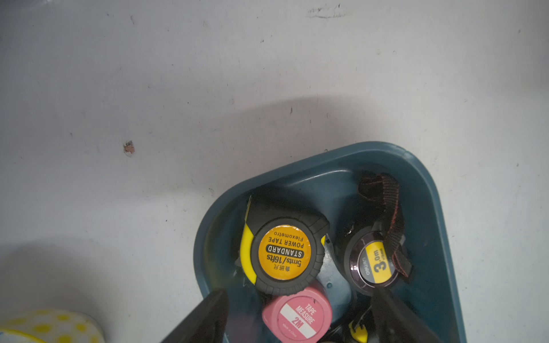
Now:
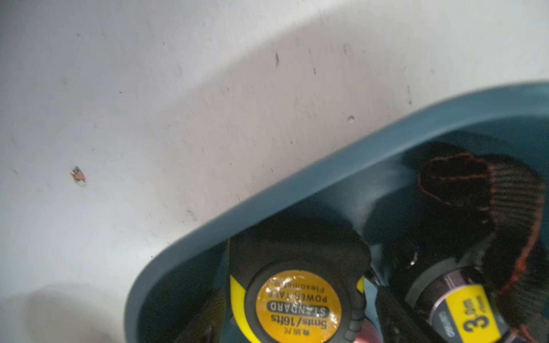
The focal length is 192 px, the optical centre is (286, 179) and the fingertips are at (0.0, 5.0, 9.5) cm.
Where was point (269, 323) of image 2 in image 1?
[265, 260]
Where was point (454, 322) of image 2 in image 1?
[369, 265]
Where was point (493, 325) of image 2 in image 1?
[388, 268]
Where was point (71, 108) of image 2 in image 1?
[145, 103]
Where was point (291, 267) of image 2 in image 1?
[285, 223]
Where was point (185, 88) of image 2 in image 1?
[233, 111]
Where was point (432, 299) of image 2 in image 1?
[358, 250]
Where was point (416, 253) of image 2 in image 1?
[352, 226]
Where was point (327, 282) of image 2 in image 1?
[305, 234]
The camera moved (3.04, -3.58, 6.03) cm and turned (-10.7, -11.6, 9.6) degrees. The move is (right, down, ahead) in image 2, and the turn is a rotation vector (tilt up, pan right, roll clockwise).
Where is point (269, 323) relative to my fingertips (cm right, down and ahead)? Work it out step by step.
In image 1: (265, 260)
Lens distortion: small
With the camera's turn undone = (265, 260) rotated by (10.7, 11.6, -9.6) degrees = (314, 220)
Shift in y = 220 − 323 = -103 px
Pixels from centre = 220 − 179 = 41 px
Depth = (focal length × move down − pixels from centre × move ahead) ÷ shift = (192 × (-3.58) − 41 × 6.03) ÷ (-103) = (-687.36 − 247.23) ÷ (-103) = -934.59 ÷ (-103) = 9.1 cm
Right of the camera ≈ -0.8 cm
Down from the camera ≈ 6.3 cm
From the fingertips = (right, down, depth) − fingertips = (-0.8, 6.3, 9.1) − (0.0, 5.0, 9.5) = (-0.8, 1.3, -0.4) cm
Between the fingers? yes
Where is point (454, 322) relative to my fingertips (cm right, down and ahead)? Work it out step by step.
In image 1: (369, 265)
Lens distortion: small
With the camera's turn undone = (369, 265) rotated by (10.7, 11.6, -9.6) degrees = (425, 214)
Shift in y = 214 − 322 = -108 px
Pixels from centre = 214 − 179 = 35 px
Depth = (focal length × move down − pixels from centre × move ahead) ÷ shift = (192 × (-3.58) − 35 × 6.03) ÷ (-108) = (-687.36 − 211.05) ÷ (-108) = -898.41 ÷ (-108) = 8.3 cm
Right of the camera ≈ 7.3 cm
Down from the camera ≈ 5.8 cm
From the fingertips = (right, down, depth) − fingertips = (7.3, 5.8, 8.3) − (0.0, 5.0, 9.5) = (7.3, 0.8, -1.2) cm
Between the fingers? no
